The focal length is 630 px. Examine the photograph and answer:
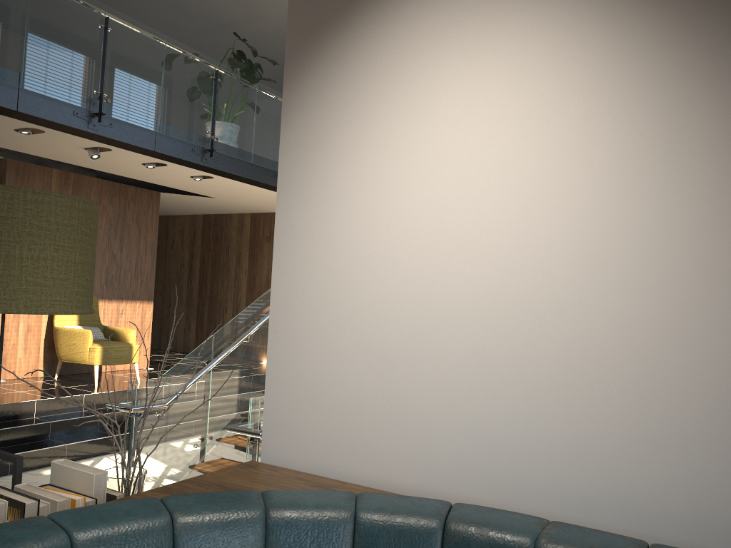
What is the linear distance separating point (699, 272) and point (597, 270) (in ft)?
0.60

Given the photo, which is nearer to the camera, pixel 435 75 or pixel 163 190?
pixel 435 75

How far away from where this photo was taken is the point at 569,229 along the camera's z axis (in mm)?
1296

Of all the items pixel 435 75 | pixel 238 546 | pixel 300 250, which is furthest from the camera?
pixel 300 250

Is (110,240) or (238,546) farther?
(110,240)

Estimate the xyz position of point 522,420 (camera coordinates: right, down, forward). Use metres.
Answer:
(0.33, 0.29, 1.32)

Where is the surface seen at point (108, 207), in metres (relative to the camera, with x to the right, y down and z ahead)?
(-3.61, -1.05, 8.91)

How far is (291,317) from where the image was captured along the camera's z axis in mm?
1640

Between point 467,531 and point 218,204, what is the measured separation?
10.0 meters

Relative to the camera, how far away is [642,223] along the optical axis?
4.02 feet

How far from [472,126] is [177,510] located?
100cm

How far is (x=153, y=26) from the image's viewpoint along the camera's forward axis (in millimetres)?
11023

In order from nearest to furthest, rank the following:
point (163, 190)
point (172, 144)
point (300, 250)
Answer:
point (300, 250)
point (172, 144)
point (163, 190)

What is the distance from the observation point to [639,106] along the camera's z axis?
124 centimetres

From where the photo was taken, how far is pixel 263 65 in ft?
41.4

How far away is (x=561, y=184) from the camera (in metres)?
1.31

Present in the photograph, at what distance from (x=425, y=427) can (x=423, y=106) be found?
0.74 metres

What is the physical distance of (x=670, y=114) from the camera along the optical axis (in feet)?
3.97

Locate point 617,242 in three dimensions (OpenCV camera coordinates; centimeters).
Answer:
(50, -8, 125)

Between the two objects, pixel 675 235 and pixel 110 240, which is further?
pixel 110 240

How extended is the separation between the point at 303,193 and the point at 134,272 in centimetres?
834

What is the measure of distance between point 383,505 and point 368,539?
8 cm

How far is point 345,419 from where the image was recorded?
60.7 inches
